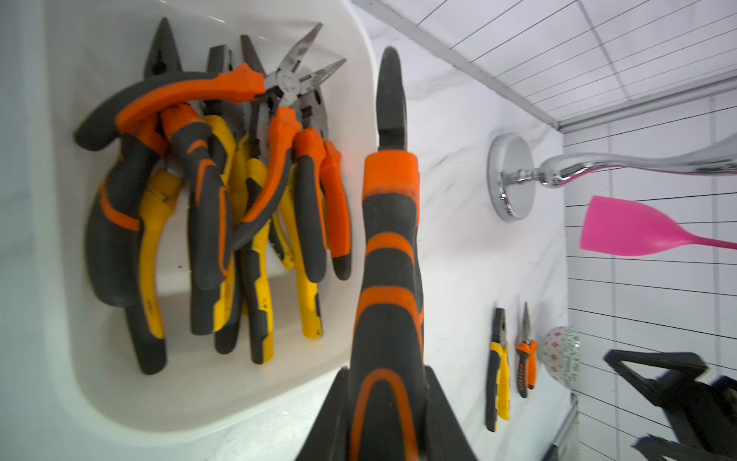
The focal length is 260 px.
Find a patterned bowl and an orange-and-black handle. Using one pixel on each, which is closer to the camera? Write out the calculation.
Patterned bowl: at (561, 354), depth ≈ 51.5 cm
Orange-and-black handle: at (113, 223), depth ≈ 12.1 cm
Comparison: 12.1 < 51.5
Closer: orange-and-black handle
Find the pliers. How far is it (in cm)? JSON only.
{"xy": [318, 156], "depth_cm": 18.7}
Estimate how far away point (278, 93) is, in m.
0.172
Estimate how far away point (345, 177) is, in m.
0.222
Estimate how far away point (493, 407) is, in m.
0.402
